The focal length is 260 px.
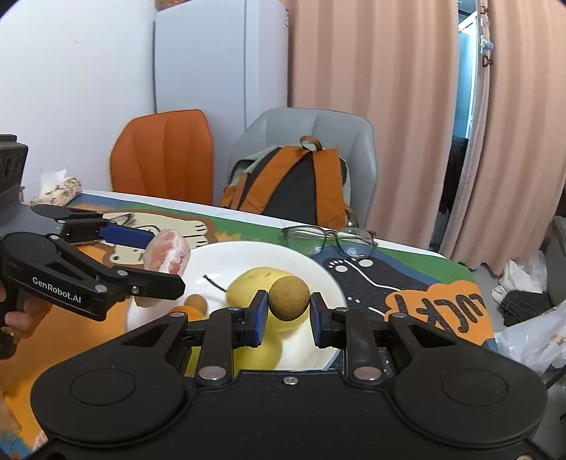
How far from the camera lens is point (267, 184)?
67.2 centimetres

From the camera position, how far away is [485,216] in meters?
1.242

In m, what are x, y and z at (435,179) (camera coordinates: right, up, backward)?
(0.777, 0.287, -1.240)

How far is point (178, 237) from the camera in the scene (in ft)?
0.669

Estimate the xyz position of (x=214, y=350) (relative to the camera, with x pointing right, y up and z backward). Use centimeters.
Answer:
(-2.2, -3.3, -6.8)

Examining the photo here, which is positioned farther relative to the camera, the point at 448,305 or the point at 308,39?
the point at 308,39

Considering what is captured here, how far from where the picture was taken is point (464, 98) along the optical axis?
3.437ft

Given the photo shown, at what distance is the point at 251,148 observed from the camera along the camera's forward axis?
2.594ft

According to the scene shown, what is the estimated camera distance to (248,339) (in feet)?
0.328

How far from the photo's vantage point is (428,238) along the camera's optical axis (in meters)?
1.433

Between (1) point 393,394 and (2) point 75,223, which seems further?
(2) point 75,223

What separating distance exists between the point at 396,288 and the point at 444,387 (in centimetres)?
28.2

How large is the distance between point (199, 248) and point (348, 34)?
1.344 m

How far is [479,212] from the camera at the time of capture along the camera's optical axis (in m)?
1.241

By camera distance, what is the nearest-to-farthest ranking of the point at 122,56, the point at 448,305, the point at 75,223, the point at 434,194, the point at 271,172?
1. the point at 75,223
2. the point at 448,305
3. the point at 271,172
4. the point at 122,56
5. the point at 434,194

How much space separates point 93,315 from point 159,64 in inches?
49.38

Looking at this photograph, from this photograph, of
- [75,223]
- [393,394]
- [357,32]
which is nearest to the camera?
[393,394]

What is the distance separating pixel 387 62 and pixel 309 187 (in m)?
0.964

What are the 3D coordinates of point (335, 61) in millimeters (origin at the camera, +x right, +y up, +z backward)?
(230, 887, -1144)

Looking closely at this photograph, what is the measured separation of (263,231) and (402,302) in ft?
0.765

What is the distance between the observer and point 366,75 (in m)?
1.137

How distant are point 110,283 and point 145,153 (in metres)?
1.046

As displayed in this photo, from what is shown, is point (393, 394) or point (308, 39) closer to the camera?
point (393, 394)
